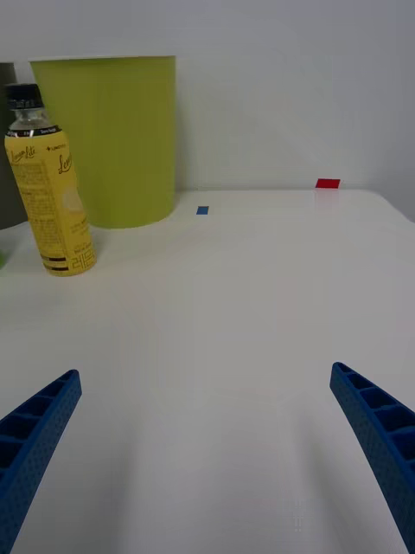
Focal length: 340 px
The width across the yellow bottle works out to 6 centimetres.
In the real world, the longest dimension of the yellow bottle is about 20 centimetres.
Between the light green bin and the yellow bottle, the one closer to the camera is the yellow bottle.
